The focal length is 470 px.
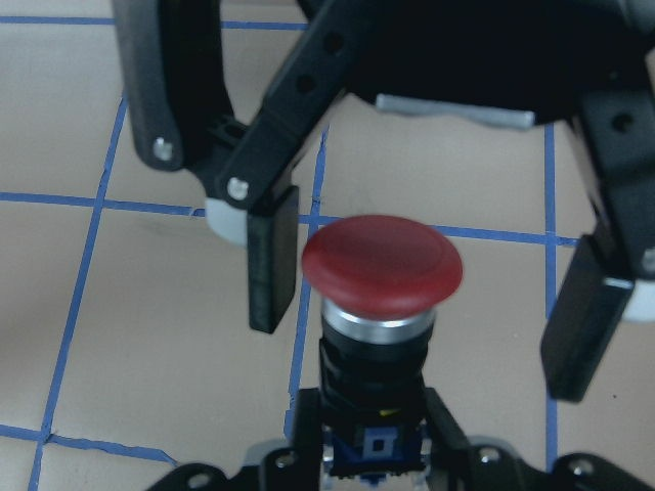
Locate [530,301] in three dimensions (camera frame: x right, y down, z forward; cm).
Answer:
(19.5, 5.2, 46.1)

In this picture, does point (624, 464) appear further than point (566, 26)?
Yes

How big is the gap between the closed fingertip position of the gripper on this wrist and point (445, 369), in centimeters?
31.2

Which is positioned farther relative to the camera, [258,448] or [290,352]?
[290,352]

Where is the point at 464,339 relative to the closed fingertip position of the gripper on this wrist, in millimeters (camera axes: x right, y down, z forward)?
(116, 31, 297)

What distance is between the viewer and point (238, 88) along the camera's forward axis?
547 mm

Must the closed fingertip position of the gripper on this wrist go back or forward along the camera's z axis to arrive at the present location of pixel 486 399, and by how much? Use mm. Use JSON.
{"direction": "forward", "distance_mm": 281}

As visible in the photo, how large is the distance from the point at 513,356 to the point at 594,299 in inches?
14.72

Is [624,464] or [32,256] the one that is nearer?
[624,464]

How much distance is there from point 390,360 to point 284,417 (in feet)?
1.190

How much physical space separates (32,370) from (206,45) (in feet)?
1.621

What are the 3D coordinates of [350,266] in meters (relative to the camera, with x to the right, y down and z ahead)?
(0.005, 0.004, 0.110)

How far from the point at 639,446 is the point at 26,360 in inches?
23.37

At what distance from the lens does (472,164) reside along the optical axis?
1.648 feet

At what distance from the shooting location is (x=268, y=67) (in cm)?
55.2

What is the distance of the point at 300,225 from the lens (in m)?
0.500

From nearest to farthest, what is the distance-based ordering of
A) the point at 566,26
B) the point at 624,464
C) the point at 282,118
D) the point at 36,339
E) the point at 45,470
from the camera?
the point at 566,26, the point at 282,118, the point at 624,464, the point at 45,470, the point at 36,339

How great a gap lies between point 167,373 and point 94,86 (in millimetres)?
351

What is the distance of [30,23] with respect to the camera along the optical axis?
1.953ft

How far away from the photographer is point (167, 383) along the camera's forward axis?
1.532 feet

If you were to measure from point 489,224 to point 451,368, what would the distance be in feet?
0.493

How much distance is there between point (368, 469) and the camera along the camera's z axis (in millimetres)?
109

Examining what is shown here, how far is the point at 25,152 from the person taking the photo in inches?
21.54

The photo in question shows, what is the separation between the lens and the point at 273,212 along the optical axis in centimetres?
11.5

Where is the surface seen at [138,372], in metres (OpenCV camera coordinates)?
(-0.190, 0.125, 0.472)

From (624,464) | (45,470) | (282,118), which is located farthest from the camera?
(45,470)

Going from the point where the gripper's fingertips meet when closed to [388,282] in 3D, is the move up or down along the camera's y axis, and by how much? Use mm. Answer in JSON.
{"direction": "up", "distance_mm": 50}
